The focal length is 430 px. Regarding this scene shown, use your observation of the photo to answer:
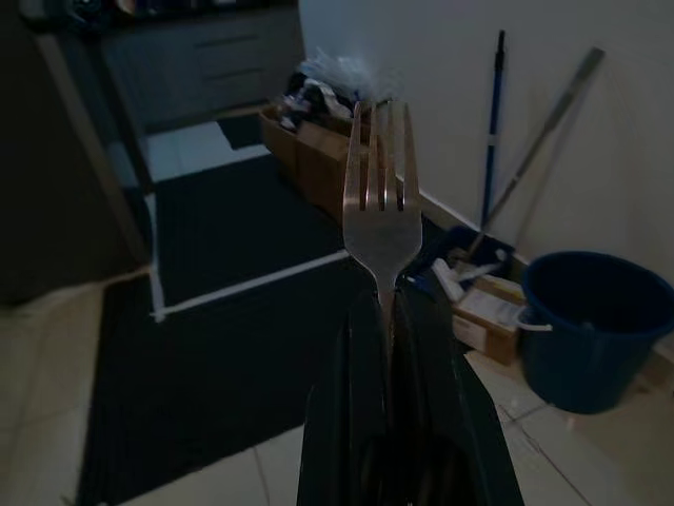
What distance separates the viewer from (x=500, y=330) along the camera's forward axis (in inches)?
38.14

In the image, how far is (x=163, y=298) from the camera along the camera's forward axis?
137.0cm

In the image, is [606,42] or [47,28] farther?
[47,28]

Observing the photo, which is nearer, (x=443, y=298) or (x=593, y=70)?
(x=593, y=70)

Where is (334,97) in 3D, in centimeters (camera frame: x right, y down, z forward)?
(-1.2, -56.9, 162.9)

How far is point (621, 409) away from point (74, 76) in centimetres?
157.9

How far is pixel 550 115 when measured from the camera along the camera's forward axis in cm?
94.1

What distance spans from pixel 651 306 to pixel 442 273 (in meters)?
0.473

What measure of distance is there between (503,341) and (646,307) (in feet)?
0.928

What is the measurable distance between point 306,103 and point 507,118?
2.695ft

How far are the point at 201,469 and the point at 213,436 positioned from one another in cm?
7.2

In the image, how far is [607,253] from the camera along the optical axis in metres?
0.949

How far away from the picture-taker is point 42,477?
3.000 ft

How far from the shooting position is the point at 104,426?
99.8 cm

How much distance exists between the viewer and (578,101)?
901 millimetres

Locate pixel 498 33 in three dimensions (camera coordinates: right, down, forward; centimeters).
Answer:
(38.8, -51.5, 103.0)

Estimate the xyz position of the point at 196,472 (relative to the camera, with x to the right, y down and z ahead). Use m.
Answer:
(-0.291, 0.464, 0.883)

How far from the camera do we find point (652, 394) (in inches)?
36.02

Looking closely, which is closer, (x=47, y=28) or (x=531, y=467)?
(x=531, y=467)

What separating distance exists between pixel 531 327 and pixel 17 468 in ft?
3.716

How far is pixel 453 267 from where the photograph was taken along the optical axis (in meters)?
1.218
